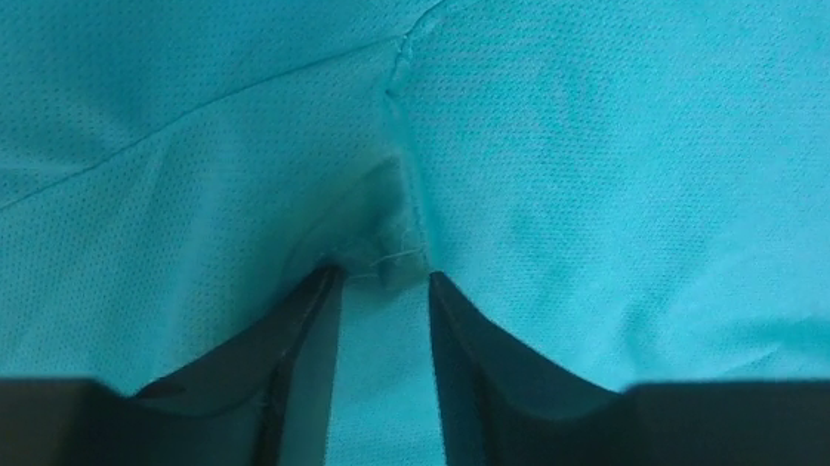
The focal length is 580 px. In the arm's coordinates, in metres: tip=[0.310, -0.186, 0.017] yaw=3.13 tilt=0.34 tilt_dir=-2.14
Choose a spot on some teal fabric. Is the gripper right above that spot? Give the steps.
Teal fabric: pixel (565, 80)
Spot straight below the gripper: (377, 273)
Error right in the image: about 0.042 m
Error up in the image: about 0.050 m
Image right, in the arm's axes = (cos(yaw), sin(yaw)) = (cos(3.13), sin(3.13)) = (-1.000, 0.012)
Image up, in the arm's axes = (-sin(yaw), cos(yaw)) = (-0.012, -1.000)
Move = error right * image right + error up * image up = 0.042 * (-1.000, 0.012) + 0.050 * (-0.012, -1.000) = (-0.043, -0.049) m
Target = tip + move = (0.310, -0.186) + (-0.043, -0.049) = (0.267, -0.235) m
Length of the move = sqrt((-0.043)^2 + (-0.049)^2) = 0.065 m
Lined up (within 0.02 m)? 0.065 >= 0.02, so no
